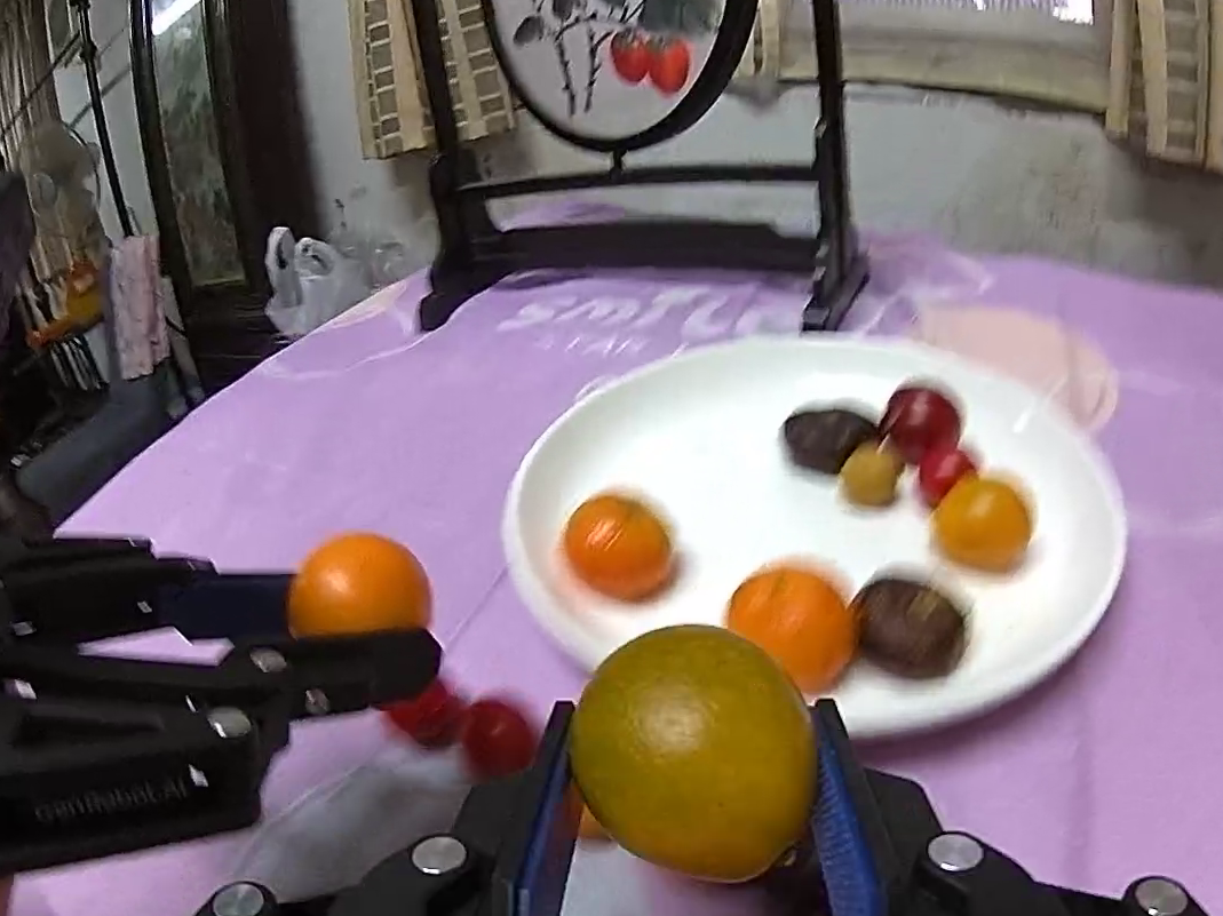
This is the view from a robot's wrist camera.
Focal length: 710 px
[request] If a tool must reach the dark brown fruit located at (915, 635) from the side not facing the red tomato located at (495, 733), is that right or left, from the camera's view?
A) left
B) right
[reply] B
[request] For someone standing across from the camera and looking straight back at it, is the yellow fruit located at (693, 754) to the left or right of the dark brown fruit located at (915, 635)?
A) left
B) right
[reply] B
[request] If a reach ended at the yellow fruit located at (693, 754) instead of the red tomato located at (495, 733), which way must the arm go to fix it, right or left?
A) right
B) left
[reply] B
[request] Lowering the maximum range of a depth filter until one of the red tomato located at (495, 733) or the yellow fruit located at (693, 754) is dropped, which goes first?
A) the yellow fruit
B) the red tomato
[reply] B
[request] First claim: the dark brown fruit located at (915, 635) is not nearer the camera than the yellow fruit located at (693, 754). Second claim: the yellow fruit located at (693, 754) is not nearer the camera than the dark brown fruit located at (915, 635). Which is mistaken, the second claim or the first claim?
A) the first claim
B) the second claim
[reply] B
